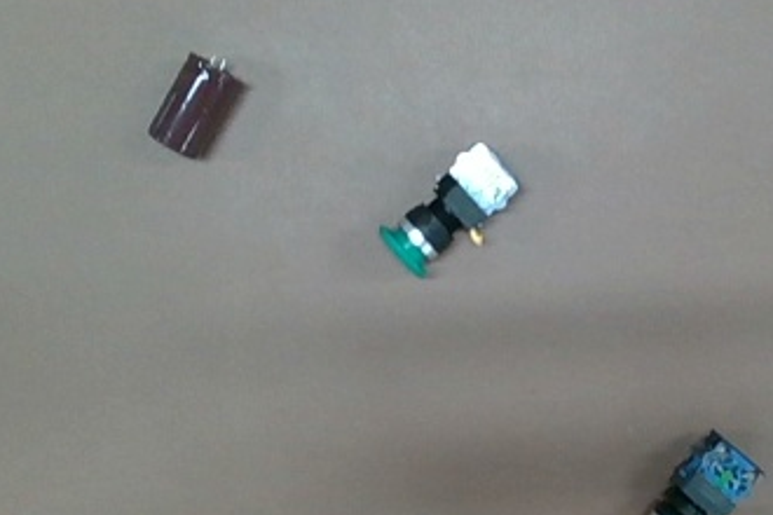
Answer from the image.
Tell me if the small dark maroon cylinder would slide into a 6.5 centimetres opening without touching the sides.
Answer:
yep
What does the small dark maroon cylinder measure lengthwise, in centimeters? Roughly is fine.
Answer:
5 centimetres
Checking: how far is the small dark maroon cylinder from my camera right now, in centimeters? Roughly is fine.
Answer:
49 centimetres
